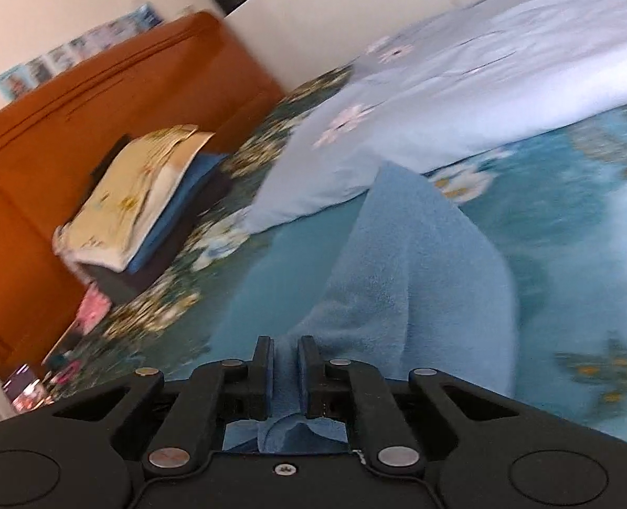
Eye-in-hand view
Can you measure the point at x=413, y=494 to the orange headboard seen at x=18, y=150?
44.2 inches
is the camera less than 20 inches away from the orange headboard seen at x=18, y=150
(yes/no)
no
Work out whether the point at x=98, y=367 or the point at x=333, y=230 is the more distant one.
the point at x=98, y=367
